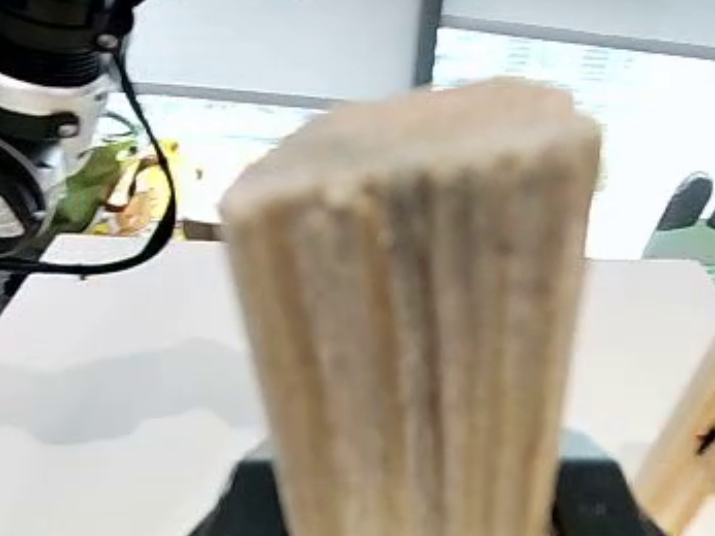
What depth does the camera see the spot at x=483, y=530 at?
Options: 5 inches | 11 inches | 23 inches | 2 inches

2 inches

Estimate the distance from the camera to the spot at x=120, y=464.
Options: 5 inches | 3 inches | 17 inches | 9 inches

17 inches

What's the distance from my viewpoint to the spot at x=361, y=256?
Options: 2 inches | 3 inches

2 inches

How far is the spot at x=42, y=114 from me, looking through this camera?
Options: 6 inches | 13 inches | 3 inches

13 inches

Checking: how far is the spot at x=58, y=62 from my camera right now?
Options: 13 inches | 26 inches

13 inches

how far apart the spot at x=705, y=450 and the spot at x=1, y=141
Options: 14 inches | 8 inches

14 inches

